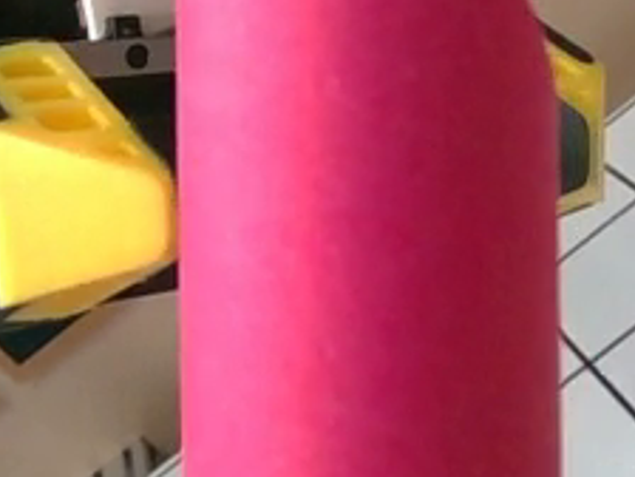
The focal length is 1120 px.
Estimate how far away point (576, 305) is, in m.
0.68
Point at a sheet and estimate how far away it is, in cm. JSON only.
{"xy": [352, 376], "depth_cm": 5.1}
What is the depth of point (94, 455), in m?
0.88
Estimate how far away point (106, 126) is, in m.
0.20
